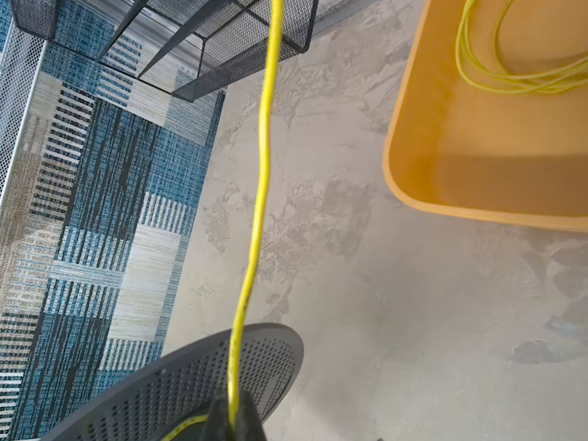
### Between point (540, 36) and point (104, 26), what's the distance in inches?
26.5

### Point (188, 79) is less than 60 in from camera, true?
yes

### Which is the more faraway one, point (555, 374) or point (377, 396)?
point (377, 396)

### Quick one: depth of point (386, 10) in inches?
16.3

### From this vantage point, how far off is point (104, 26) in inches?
22.7

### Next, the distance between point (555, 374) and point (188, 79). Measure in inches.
29.4

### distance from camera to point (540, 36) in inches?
11.4

